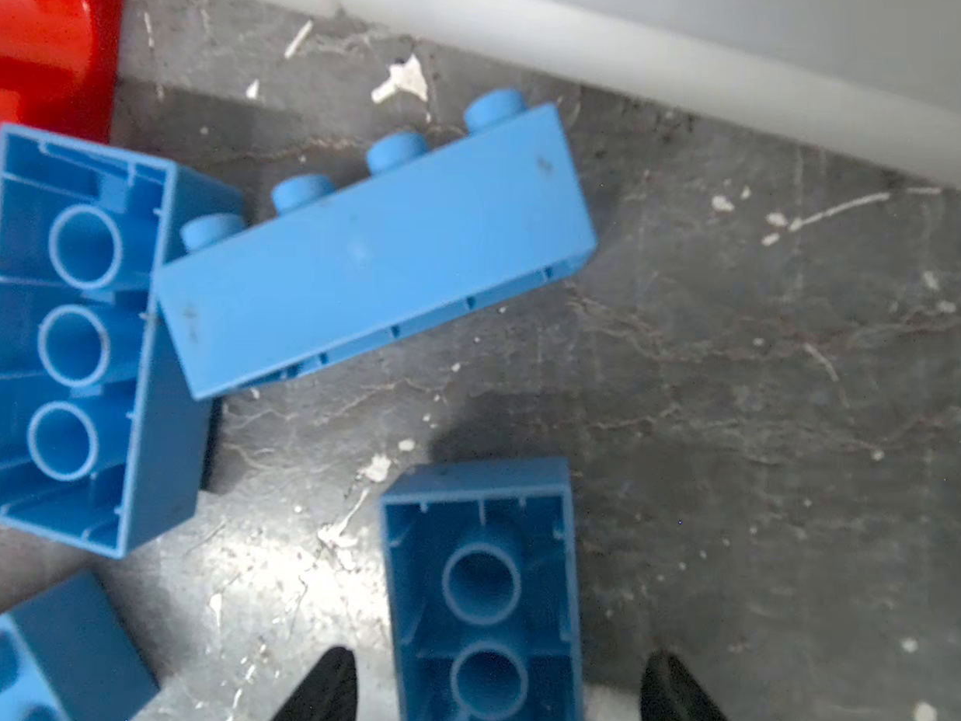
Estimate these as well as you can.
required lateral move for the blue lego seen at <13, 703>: left
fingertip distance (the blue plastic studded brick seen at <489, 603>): 1.6 cm
